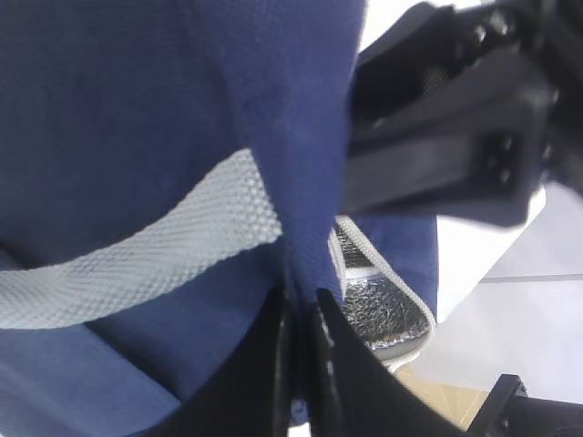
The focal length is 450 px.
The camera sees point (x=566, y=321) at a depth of 1.00 m.
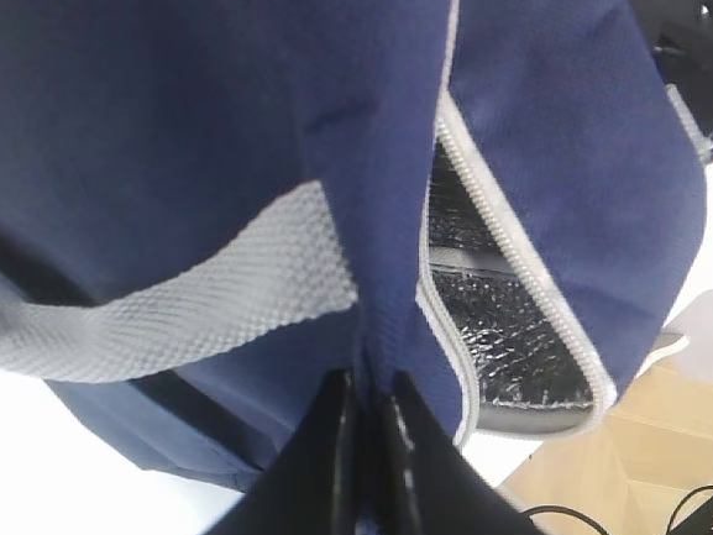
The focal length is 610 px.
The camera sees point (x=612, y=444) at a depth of 1.51 m.
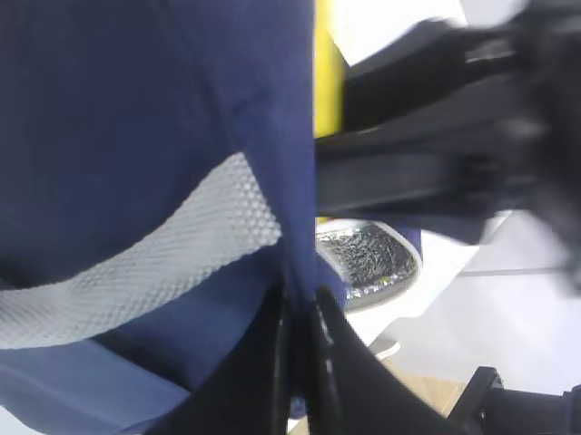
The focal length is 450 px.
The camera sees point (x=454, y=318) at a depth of 1.22 m.
